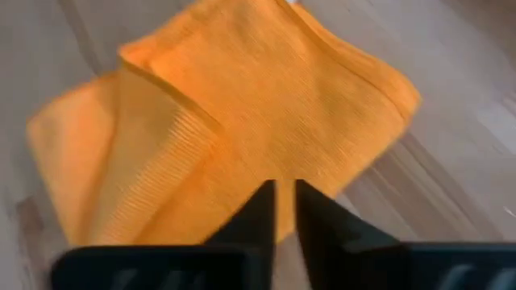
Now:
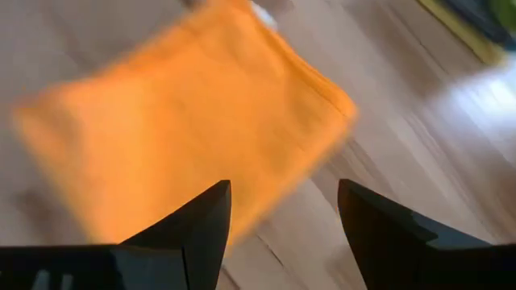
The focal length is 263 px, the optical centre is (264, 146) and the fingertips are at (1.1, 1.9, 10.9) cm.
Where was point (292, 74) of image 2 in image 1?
[322, 56]
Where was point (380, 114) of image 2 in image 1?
[452, 99]
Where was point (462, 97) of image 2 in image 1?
out of view
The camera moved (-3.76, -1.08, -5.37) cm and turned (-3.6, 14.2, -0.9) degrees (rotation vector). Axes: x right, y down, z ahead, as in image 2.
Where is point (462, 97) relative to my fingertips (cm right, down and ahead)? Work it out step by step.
Same point in image 1: out of view, so can't triangulate
Depth ≈ 24.3 cm
Right of the camera ≈ 18.5 cm
Down from the camera ≈ -4.5 cm
From the fingertips = (right, down, depth) - fingertips = (18.5, -4.5, 24.3) - (1.1, 1.9, 10.9) = (17.4, -6.4, 13.4) cm
If I closed now, would that point be between the fingertips? no
